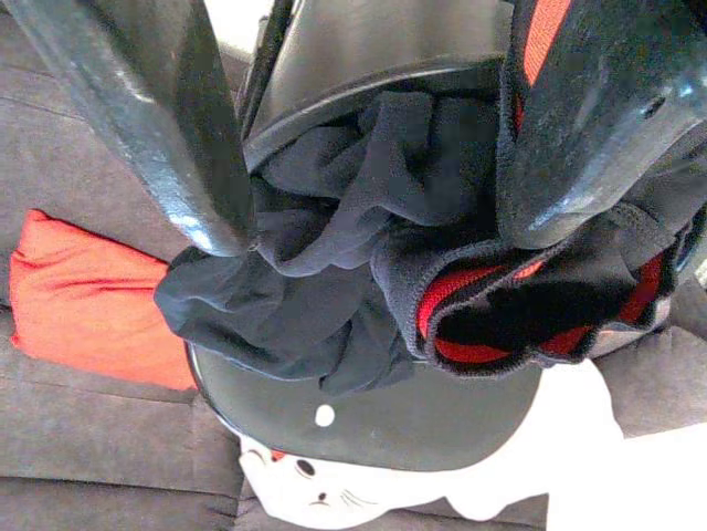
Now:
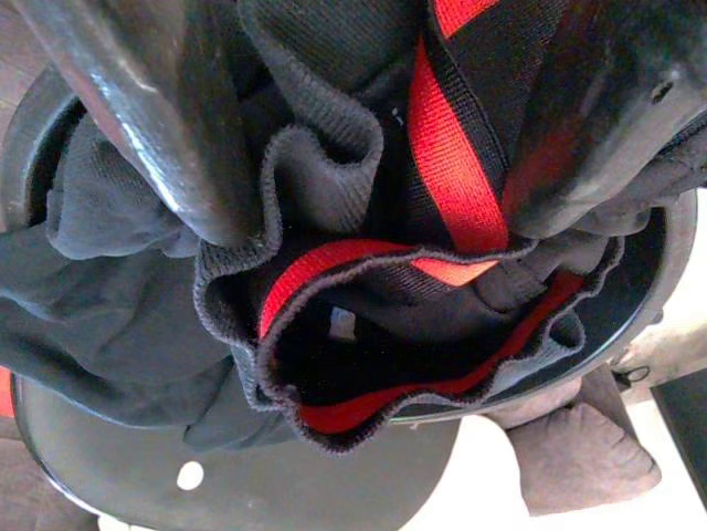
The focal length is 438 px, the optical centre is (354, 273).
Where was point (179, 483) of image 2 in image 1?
[317, 422]
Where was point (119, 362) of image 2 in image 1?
[272, 335]
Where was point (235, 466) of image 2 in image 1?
[357, 406]
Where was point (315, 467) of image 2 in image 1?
[421, 403]
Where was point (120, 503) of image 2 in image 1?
[277, 439]
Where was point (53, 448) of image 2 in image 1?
[225, 402]
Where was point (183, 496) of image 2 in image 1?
[321, 431]
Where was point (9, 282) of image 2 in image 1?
[208, 291]
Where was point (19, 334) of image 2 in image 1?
[206, 323]
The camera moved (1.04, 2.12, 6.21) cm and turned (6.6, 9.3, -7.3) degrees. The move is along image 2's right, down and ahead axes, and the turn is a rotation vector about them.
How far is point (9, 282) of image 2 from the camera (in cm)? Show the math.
In image 1: (208, 291)
Lens distortion: small
With the camera's turn undone = (208, 291) rotated by (-6.6, -9.3, 7.3) degrees = (117, 320)
Disparity in x = 117 - 9 = 108 px
Pixels from centre = 117 - 354 = -237 px
Depth = (focal length × move right - pixels from centre × move ahead) / disparity = (438 × 1.04 - (-237) × 6.21) / 108 = (455.52 - (-1471.77)) / 108 = 1927.29 / 108 = 17.8 cm
